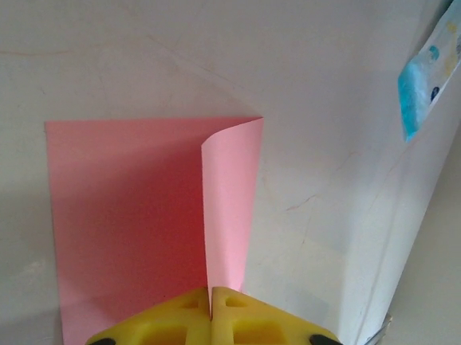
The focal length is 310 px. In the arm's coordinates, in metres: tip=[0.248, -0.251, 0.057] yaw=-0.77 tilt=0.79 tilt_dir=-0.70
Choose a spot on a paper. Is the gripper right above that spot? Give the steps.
Paper: at (132, 182)
Spot straight below the gripper: (138, 251)
Offset right in the picture ≈ 0.001 m
Offset up in the picture ≈ 0.029 m
Picture right, in the arm's axes = (cos(yaw), sin(yaw)) = (cos(-0.77), sin(-0.77)) = (0.718, -0.696)
Picture up, in the arm's axes = (-sin(yaw), cos(yaw)) = (0.696, 0.718)
Move = offset right × picture right + offset up × picture up = 0.001 × (0.718, -0.696) + 0.029 × (0.696, 0.718) = (0.021, 0.020) m
New position = tip + move = (0.248, -0.251) + (0.021, 0.020) = (0.269, -0.231) m
Distance to move = √(0.021² + 0.020²) = 0.029 m
Lined up (within 0.02 m)? 0.029 ≥ 0.02, so no
